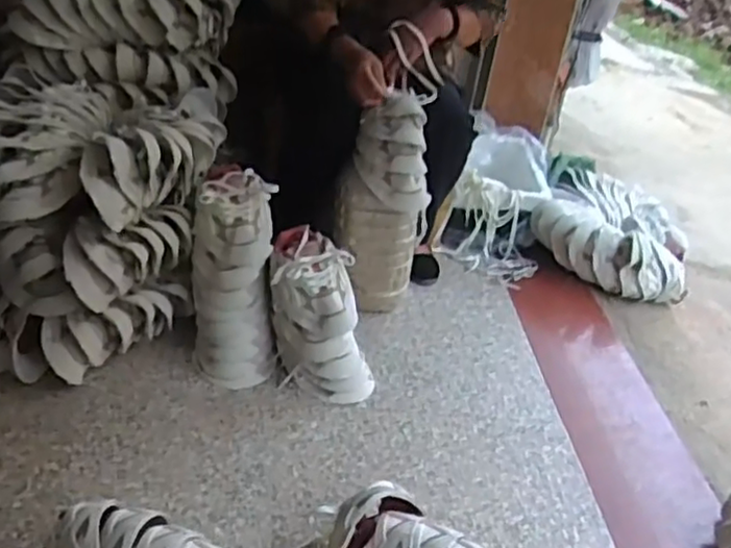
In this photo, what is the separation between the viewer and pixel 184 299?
1.35 metres

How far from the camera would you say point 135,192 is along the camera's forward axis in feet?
3.94

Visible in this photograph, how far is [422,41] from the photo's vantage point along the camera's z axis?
5.134 ft

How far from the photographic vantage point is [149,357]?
4.326ft

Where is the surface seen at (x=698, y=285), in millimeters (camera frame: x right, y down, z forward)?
(957, 35, 2069)

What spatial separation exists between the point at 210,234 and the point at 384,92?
45.0cm

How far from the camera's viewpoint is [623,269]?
1776mm

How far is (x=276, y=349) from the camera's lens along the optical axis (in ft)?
4.41

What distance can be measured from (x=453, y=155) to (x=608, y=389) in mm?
604

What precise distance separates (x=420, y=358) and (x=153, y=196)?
611 millimetres

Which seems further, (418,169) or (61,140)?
(418,169)

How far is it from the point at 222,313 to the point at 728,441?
989 mm

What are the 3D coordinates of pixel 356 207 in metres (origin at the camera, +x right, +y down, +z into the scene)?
(-0.020, -0.137, 1.457)

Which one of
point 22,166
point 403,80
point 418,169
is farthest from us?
point 403,80

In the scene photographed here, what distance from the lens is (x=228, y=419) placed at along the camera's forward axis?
120.5 cm

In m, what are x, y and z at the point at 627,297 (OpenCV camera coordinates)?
(0.667, 0.060, 1.826)

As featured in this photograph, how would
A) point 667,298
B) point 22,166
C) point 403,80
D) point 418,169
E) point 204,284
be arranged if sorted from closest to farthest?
point 22,166 → point 204,284 → point 418,169 → point 403,80 → point 667,298

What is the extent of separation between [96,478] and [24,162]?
546 millimetres

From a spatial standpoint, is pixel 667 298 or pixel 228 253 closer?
pixel 228 253

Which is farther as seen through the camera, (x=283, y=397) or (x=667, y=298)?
(x=667, y=298)

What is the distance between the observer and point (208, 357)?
1.29m

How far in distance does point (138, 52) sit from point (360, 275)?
684 millimetres

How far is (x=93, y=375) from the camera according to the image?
1.25m
